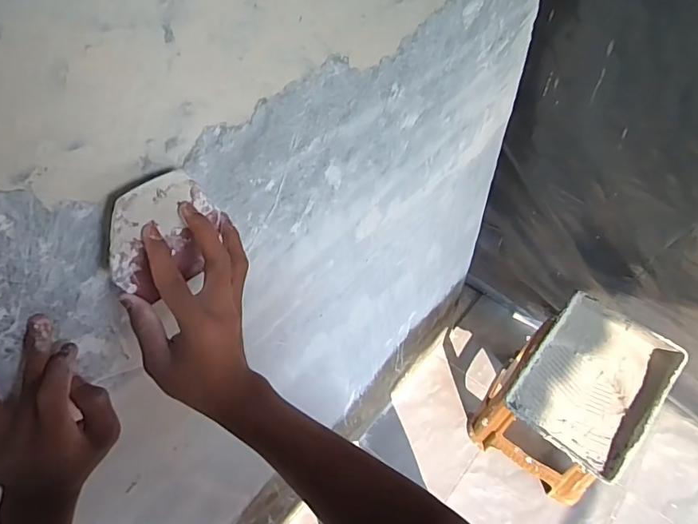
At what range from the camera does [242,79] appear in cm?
39.3

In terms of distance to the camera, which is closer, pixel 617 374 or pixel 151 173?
pixel 151 173

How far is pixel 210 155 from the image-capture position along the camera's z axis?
41.0cm

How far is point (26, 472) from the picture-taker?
1.256 feet

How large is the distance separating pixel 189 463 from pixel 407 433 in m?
0.909

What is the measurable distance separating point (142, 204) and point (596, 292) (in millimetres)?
1237

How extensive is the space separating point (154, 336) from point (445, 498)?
1.243 meters

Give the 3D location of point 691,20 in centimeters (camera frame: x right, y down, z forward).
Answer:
(48.3, -34.1, 63.2)

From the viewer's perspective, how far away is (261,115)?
0.429 metres

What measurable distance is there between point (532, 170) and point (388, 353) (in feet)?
1.847

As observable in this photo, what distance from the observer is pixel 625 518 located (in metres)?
1.260

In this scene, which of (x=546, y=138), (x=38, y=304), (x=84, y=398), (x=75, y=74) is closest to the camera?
(x=75, y=74)

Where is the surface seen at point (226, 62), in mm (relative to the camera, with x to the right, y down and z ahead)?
(-95, -155, 374)

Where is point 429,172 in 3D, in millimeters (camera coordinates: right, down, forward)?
(133, -146, 761)

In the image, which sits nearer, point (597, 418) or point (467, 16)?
point (467, 16)

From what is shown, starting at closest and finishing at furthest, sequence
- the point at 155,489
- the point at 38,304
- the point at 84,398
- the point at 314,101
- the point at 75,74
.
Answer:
the point at 75,74
the point at 38,304
the point at 84,398
the point at 314,101
the point at 155,489

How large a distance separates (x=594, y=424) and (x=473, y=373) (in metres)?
0.548

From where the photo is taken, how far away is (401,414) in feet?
4.811

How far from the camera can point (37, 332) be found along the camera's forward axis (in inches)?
14.36

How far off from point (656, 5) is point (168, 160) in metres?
0.721

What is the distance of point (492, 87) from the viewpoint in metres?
0.755

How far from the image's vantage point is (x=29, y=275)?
34.8 cm

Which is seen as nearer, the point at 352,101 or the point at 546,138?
the point at 352,101
